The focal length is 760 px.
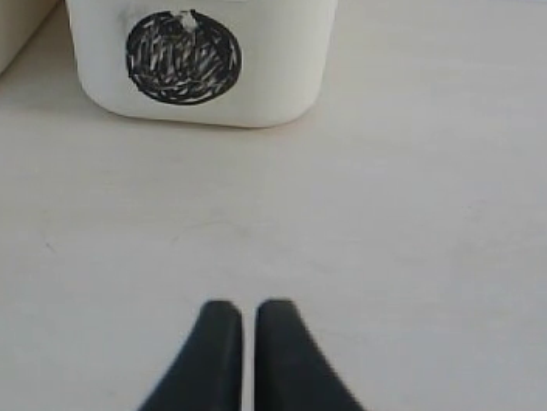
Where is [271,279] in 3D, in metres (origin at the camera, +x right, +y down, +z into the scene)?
(-0.001, 0.036, 0.377)

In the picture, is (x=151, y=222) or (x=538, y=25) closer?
(x=151, y=222)

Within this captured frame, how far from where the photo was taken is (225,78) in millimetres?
442

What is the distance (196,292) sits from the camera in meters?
0.367

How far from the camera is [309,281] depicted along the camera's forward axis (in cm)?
37.8

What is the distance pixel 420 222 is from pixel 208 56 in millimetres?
151

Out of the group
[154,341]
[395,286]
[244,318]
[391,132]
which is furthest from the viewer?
[391,132]

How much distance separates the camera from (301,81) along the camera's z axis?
45.9 cm

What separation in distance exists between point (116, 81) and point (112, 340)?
0.574 ft

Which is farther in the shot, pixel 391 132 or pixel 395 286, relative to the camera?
pixel 391 132

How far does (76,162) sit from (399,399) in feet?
0.738

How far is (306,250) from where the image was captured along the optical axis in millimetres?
395

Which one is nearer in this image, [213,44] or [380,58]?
[213,44]

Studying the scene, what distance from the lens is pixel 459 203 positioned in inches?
17.06

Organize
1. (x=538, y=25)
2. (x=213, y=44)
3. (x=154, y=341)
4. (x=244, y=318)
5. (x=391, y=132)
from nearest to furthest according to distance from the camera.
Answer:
1. (x=244, y=318)
2. (x=154, y=341)
3. (x=213, y=44)
4. (x=391, y=132)
5. (x=538, y=25)

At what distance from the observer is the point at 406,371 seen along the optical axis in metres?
0.341

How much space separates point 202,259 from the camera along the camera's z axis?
38.5 centimetres

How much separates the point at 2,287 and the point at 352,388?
6.61 inches

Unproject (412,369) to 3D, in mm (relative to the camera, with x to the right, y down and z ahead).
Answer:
(61, 71, 342)

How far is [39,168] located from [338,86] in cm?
21.0

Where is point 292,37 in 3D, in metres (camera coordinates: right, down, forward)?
(0.011, -0.095, 0.430)

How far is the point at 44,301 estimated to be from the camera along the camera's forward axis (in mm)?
356

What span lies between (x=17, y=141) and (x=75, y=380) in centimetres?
18.0
